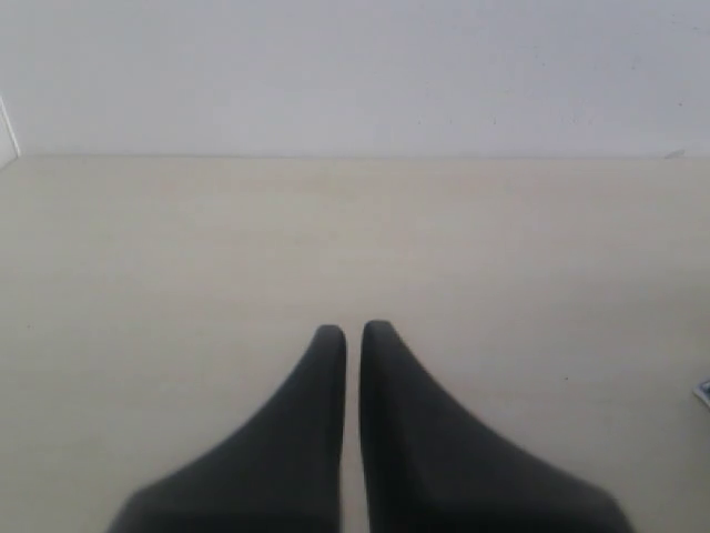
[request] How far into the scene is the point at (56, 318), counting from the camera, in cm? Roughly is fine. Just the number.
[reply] 43
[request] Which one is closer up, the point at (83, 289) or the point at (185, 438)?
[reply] point at (185, 438)
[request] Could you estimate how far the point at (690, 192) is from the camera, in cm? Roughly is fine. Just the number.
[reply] 59
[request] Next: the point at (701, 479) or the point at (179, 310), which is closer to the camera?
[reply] point at (701, 479)
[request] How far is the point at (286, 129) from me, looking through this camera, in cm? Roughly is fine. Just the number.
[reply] 67
